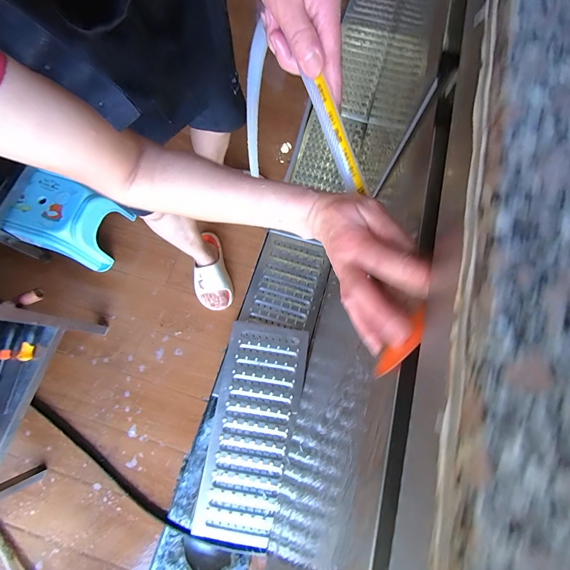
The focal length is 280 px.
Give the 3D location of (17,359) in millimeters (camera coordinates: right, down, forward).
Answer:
(-639, 177, 667)

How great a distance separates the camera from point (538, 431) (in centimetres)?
10.1

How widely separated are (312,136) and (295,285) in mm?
616

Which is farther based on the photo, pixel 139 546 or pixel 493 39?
pixel 139 546

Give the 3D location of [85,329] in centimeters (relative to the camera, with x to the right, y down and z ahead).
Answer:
(-56.9, 12.8, 79.8)

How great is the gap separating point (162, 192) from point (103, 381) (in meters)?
0.812

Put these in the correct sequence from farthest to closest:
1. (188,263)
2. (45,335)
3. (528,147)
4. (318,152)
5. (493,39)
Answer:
(318,152) > (188,263) > (45,335) > (493,39) > (528,147)

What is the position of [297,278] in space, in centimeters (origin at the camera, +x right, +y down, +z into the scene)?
(4.4, -2.4, 96.8)

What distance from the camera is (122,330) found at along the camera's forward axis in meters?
0.915

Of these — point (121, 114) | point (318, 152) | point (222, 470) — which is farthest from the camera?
point (318, 152)

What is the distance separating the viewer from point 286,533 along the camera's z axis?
0.689 metres

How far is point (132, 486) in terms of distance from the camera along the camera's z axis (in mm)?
777

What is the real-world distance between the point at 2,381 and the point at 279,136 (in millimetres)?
1152

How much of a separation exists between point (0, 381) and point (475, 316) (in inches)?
37.79

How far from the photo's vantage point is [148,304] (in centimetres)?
94.0

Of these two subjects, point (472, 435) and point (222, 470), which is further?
point (222, 470)

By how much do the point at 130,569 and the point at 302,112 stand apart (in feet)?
5.056

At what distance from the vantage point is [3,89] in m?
0.179

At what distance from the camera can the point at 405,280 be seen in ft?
0.666

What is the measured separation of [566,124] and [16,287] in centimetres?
147.1

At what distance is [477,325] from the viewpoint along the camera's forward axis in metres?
0.117

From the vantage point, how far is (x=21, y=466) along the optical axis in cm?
83.0

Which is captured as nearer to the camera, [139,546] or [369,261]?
[369,261]
